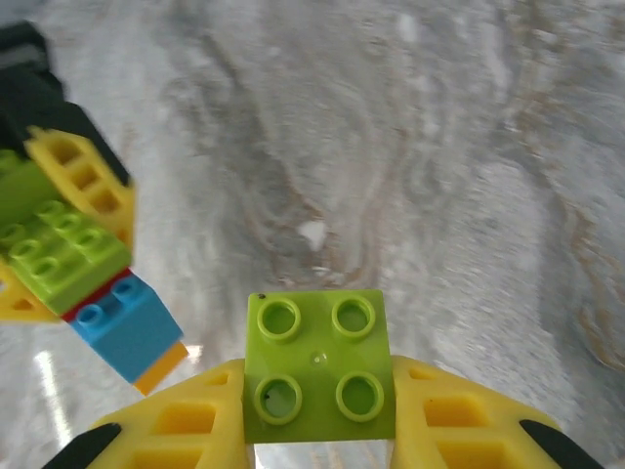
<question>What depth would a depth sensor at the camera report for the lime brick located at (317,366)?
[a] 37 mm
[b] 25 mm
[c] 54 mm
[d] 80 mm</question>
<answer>[d]</answer>
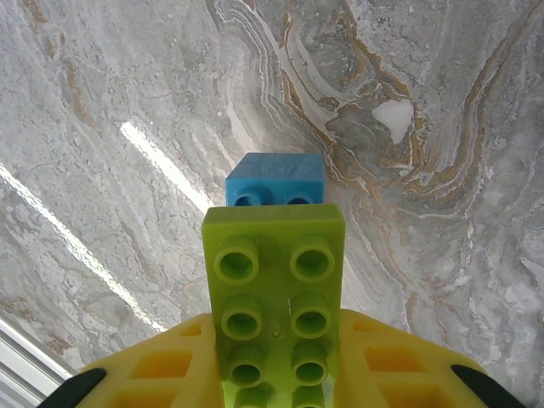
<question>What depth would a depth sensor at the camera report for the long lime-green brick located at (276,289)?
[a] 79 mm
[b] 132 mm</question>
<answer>[a]</answer>
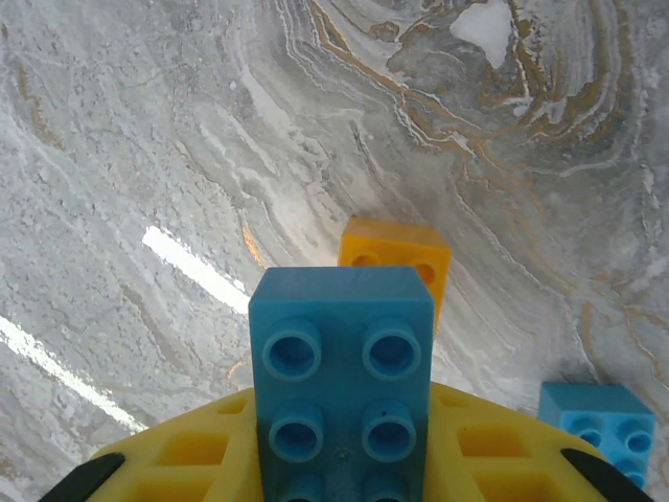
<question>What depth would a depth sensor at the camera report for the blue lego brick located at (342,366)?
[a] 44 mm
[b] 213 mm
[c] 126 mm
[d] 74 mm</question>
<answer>[d]</answer>
